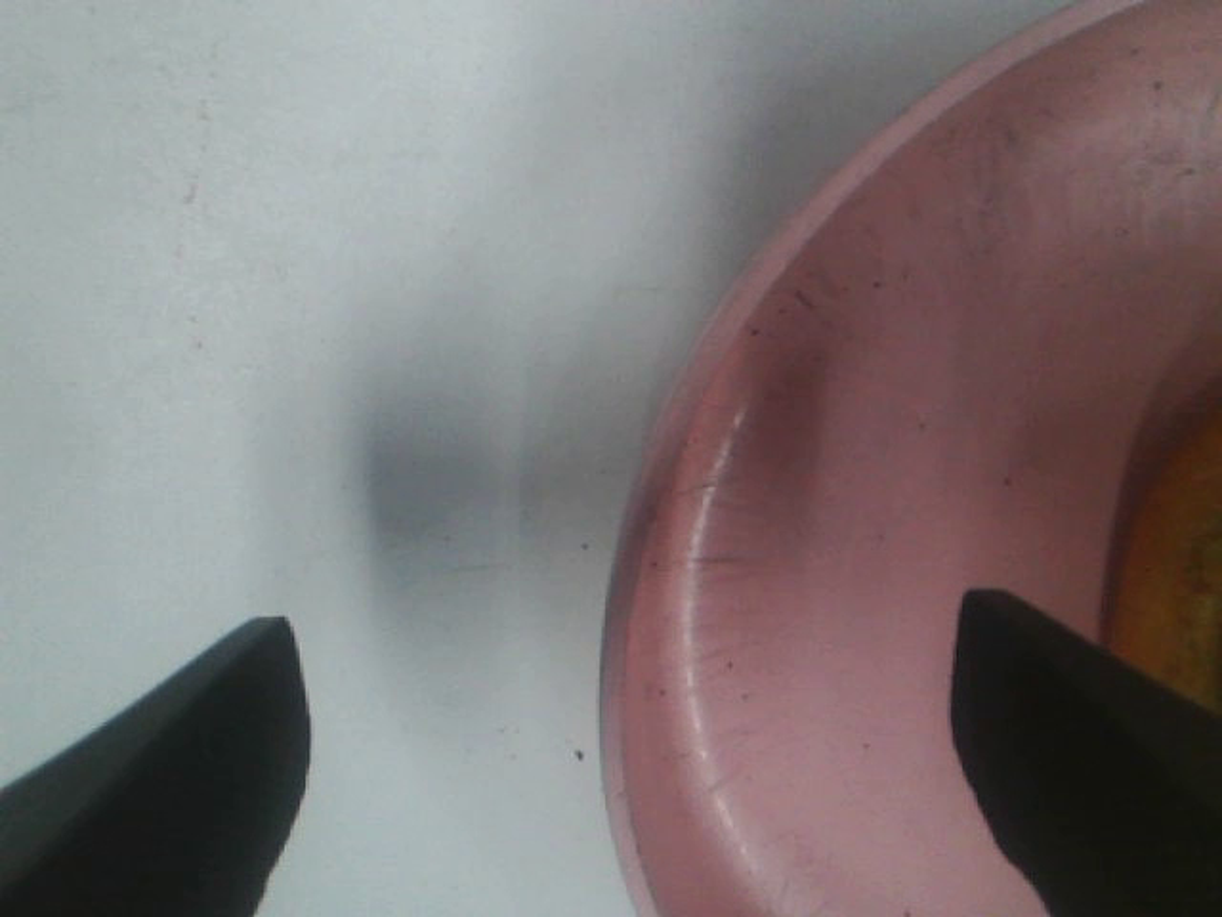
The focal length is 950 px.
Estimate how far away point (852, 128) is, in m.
0.15
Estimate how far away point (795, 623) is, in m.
0.16
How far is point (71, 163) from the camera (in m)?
0.14
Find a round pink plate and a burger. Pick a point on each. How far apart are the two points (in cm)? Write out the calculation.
Round pink plate: at (858, 574), depth ~ 16.2 cm
Burger: at (1188, 553), depth ~ 15.4 cm
Gap in the image plane ~ 5.1 cm
Depth gap = 16.2 - 15.4 = 0.8 cm
Straight-line distance = sqrt(gap in the image plane**2 + depth gap**2) = sqrt(5.1**2 + 0.8**2) = 5.2 cm
